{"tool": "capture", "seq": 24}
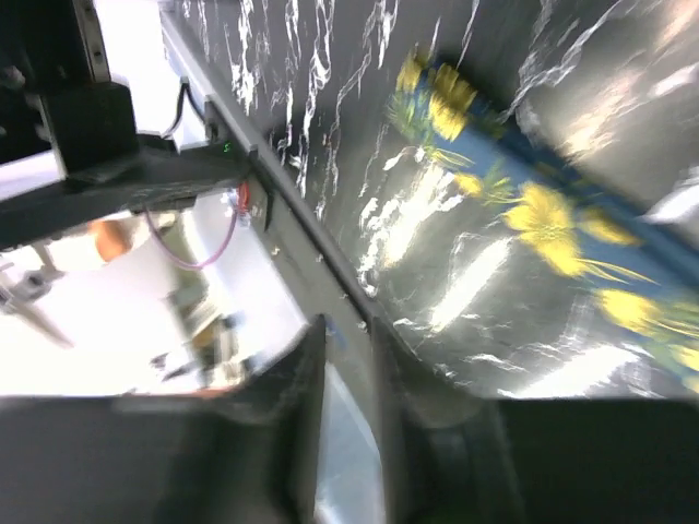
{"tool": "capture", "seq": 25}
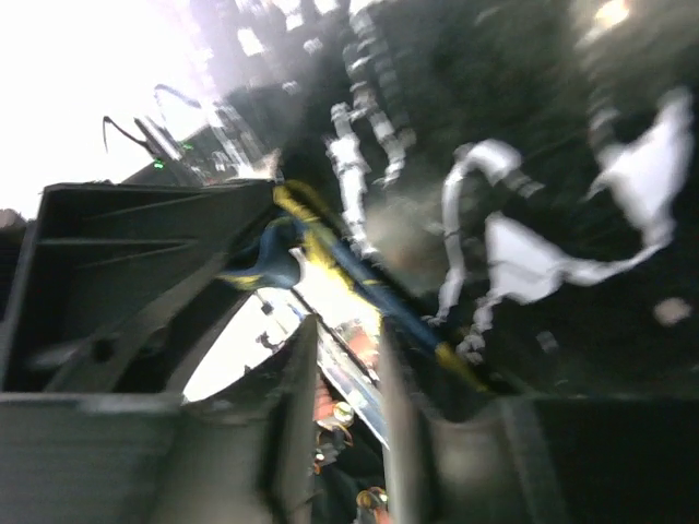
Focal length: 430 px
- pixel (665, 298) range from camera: 49 mm
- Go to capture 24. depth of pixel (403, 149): 281 mm
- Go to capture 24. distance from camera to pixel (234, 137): 542 mm
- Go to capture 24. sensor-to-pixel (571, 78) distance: 176 mm
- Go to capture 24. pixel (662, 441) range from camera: 32 mm
